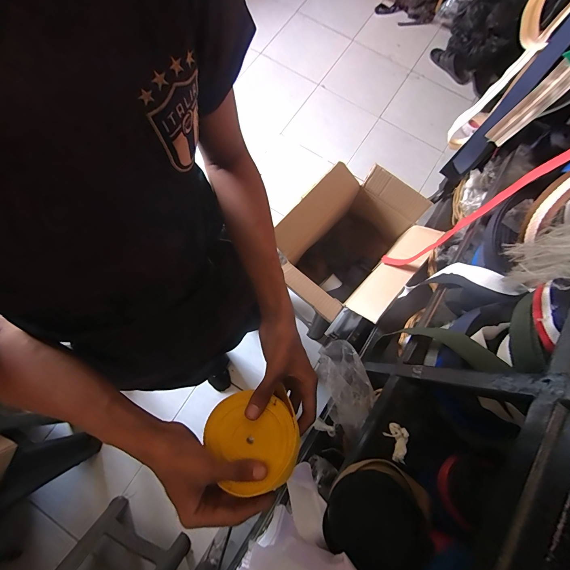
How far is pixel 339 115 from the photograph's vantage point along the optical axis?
5.397 feet

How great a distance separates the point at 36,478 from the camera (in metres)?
0.945

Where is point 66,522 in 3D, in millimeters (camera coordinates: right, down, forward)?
(-839, 915, 1138)

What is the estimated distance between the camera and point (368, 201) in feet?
2.746

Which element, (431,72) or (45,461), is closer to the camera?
(45,461)

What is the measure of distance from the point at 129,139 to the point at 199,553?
1452 mm

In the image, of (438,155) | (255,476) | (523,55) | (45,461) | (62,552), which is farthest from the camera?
(438,155)

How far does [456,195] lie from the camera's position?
2.262 feet

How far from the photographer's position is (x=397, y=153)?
1622mm

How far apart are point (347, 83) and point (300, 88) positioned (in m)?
0.268

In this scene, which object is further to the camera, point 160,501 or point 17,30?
point 160,501

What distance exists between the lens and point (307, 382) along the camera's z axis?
1.171 ft

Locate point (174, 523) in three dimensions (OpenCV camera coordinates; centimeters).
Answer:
(-42.7, 92.1, 114.3)

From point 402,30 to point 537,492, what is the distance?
7.634 ft

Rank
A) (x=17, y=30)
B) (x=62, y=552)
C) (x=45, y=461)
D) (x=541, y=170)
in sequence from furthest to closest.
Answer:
(x=62, y=552) → (x=45, y=461) → (x=541, y=170) → (x=17, y=30)

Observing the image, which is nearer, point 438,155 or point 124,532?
point 124,532

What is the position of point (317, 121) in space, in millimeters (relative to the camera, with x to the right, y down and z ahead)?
(183, -911, 1645)

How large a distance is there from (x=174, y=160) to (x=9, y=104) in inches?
4.46

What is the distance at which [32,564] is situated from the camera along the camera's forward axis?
1057 millimetres

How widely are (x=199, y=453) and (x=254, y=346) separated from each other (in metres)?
1.001

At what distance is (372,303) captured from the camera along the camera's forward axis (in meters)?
0.706

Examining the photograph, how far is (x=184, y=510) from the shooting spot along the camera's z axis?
0.291 metres

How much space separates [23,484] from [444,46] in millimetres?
2676
